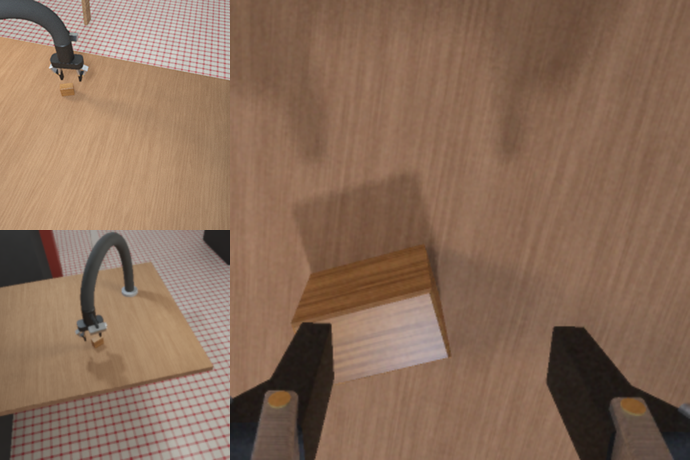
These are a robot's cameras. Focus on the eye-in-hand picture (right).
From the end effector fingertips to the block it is 3.2 cm.
